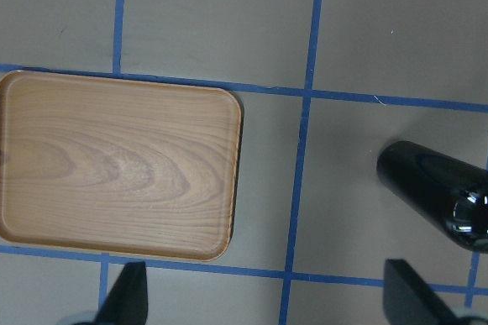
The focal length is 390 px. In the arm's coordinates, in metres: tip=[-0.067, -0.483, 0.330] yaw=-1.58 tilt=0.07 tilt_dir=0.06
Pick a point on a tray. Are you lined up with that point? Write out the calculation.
Tray: at (109, 165)
Going straight down, the gripper lands at: (245, 163)
Gap right in the image ≈ -0.176 m
Gap up in the image ≈ 0.000 m
Image right, in the arm's axes = (cos(yaw), sin(yaw)) = (cos(-1.58), sin(-1.58)) = (-0.009, -1.000)
Image up, in the arm's axes = (-sin(yaw), cos(yaw)) = (1.000, -0.009)
Move = gap right × image right + gap up × image up = -0.176 × (-0.009, -1.000) + 0.000 × (1.000, -0.009) = (0.002, 0.176) m
New position = tip + move = (-0.067, -0.483) + (0.002, 0.176) = (-0.065, -0.307) m
Length of the move = √(0.002² + 0.176²) = 0.176 m
Lined up (within 0.02 m)? 0.176 ≥ 0.02, so no
